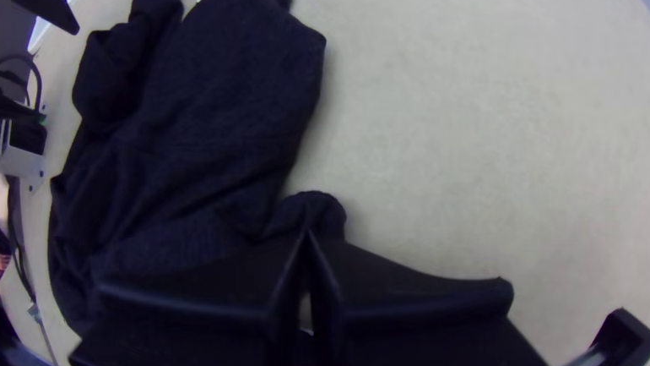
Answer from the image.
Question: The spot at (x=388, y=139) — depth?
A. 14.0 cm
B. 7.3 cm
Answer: A

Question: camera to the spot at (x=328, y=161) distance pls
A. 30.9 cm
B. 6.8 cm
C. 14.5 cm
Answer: C

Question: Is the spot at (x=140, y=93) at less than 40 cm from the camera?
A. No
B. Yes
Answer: B

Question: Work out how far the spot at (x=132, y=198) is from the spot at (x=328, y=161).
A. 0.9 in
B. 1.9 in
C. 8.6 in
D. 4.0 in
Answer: D

